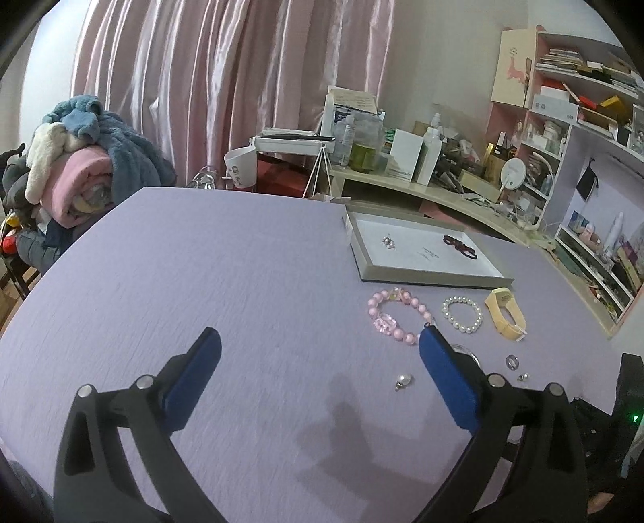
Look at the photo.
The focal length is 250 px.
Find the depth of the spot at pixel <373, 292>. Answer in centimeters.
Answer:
Estimated at 30.4 centimeters.
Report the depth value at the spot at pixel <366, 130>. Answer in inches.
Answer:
Roughly 30.8 inches.
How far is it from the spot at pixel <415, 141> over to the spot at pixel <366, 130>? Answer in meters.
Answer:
0.191 meters
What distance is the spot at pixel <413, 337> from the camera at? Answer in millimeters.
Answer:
Roughly 242 millimeters.
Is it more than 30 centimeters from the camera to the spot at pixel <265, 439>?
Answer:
No
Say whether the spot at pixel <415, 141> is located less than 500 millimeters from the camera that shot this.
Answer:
No
